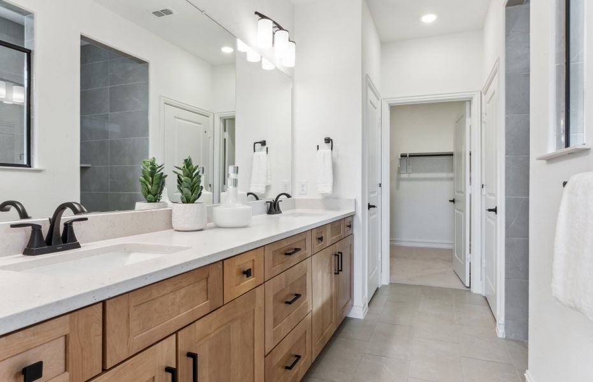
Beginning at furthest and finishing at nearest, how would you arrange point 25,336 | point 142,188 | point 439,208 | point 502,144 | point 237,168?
point 439,208, point 502,144, point 237,168, point 142,188, point 25,336

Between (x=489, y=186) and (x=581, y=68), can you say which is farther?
(x=489, y=186)

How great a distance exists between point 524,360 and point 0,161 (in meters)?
2.78

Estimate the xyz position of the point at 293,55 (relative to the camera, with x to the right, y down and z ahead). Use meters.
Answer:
(-0.02, -1.09, 2.83)

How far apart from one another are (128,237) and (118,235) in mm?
36

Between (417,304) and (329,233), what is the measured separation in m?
1.51

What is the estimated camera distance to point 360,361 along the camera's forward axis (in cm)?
214

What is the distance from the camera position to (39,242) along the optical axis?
106 cm

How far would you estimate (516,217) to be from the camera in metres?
2.42

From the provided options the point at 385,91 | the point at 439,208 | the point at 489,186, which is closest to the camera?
the point at 489,186

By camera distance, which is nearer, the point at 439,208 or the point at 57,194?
the point at 57,194

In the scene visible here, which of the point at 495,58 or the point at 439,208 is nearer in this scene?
the point at 495,58

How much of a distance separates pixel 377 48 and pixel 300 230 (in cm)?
263

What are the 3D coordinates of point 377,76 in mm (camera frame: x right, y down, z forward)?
(826, -1174, 3596)

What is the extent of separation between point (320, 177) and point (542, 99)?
5.20 ft

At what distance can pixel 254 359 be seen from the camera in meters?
1.30

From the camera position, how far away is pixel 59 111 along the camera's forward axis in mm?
1181

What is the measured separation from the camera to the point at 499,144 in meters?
2.54

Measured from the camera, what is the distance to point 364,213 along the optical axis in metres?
2.89

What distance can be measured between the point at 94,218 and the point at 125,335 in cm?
68

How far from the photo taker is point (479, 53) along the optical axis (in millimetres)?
3500

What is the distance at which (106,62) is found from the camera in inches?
52.7

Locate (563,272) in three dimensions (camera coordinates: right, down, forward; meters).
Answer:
(0.77, 0.24, 1.02)
